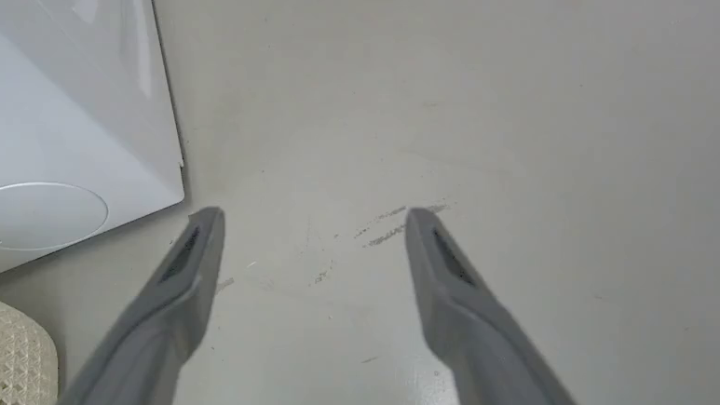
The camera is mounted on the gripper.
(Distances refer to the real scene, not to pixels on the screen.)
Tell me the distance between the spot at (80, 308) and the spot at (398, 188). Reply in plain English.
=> 36.0 cm
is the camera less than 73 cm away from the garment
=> No garment in view, so I can't say.
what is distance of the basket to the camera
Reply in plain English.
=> Somewhere near 31.6 cm.
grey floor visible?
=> Yes
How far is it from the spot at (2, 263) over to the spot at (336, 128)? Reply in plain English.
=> That's roughly 37.4 cm.
